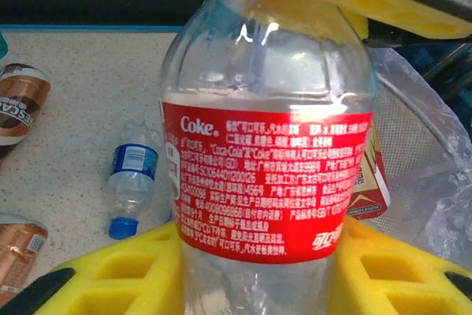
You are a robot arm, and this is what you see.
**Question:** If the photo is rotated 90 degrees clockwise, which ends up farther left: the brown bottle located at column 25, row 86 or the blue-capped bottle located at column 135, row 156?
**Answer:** The blue-capped bottle

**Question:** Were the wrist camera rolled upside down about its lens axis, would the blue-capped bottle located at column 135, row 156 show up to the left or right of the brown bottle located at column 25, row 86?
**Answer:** Left

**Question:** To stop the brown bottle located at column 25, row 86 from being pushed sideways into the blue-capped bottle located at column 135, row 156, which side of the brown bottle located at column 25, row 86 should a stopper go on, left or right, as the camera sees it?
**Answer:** Right

